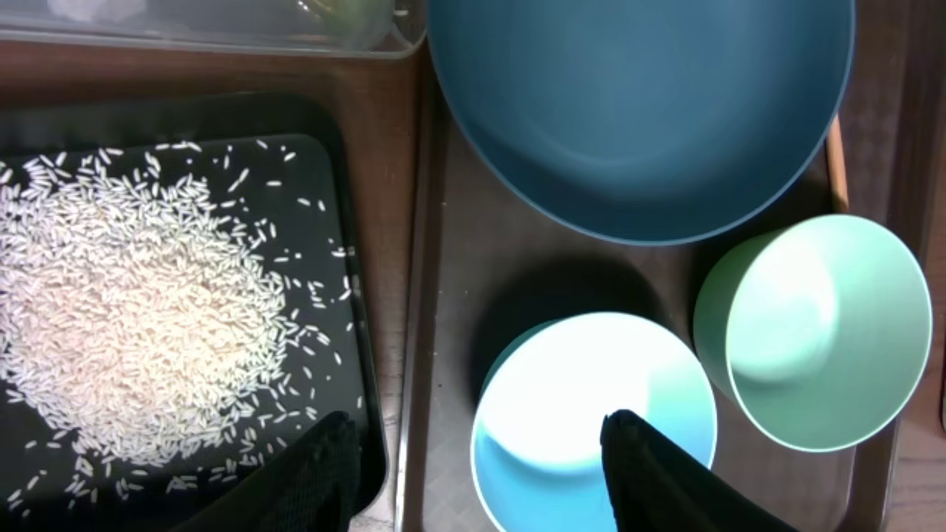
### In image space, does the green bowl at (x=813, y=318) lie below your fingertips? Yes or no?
no

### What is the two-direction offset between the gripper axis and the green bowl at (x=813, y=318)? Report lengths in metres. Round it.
right by 0.20 metres, down by 0.08 metres

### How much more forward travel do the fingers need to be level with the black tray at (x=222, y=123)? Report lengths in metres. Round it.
0.16 metres

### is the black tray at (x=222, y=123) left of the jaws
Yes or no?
yes

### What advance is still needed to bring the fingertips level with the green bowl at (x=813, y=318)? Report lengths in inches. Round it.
7 inches

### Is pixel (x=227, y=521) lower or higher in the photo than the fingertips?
lower

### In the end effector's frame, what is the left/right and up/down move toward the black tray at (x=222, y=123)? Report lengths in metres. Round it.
left by 0.12 metres, up by 0.03 metres

